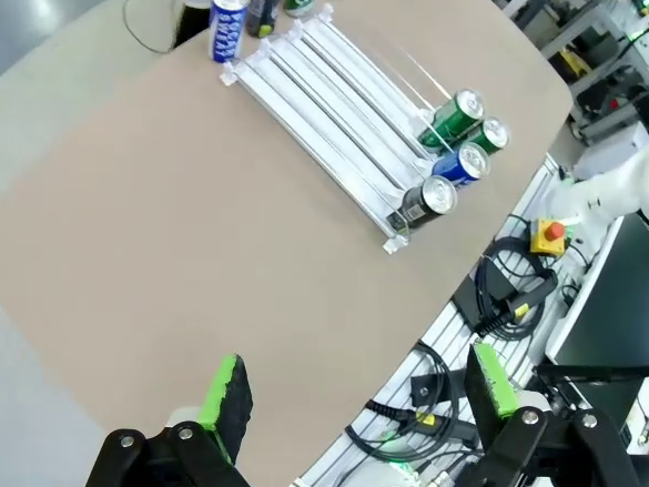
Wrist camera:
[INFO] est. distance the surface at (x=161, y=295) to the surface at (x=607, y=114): 2586 mm.
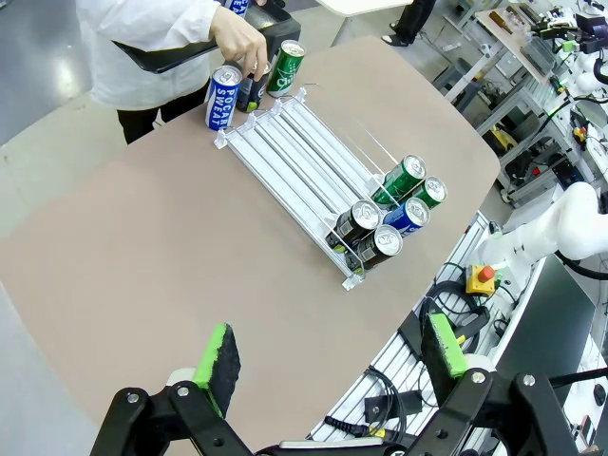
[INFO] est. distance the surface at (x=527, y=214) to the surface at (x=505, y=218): 214 mm.
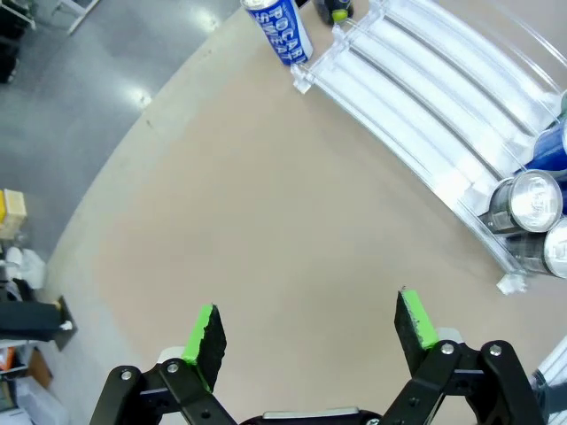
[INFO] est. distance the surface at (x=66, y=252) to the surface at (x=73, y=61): 1498 mm.
